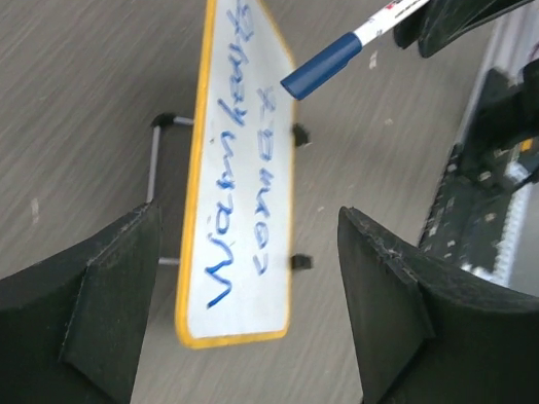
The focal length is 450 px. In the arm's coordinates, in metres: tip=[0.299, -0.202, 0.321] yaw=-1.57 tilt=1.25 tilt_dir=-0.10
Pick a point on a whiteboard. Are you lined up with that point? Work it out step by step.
Whiteboard: at (251, 311)
Where the gripper would land, going straight down: (187, 262)
Offset right in the image: about 0.064 m
Offset up in the image: about -0.024 m
Image right, in the arm's axes = (cos(yaw), sin(yaw)) = (cos(-1.57), sin(-1.57)) = (0.001, -1.000)
Image up, in the arm's axes = (-sin(yaw), cos(yaw)) = (1.000, 0.001)
Move = offset right * image right + offset up * image up = 0.064 * (0.001, -1.000) + (-0.024) * (1.000, 0.001) = (-0.024, -0.064) m
Goal = tip + move = (0.299, -0.202) + (-0.024, -0.064) = (0.275, -0.266) m
Distance to move = sqrt((-0.024)^2 + (-0.064)^2) = 0.068 m
Lined up (within 0.02 m)? 0.068 >= 0.02, so no
